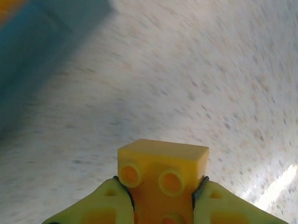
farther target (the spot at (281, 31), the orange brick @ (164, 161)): The spot at (281, 31).
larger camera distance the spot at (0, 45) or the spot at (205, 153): The spot at (0, 45).
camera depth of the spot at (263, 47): 176 millimeters.
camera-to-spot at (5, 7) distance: 162 millimeters.
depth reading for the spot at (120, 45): 181 millimeters.
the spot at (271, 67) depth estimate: 175 millimeters.
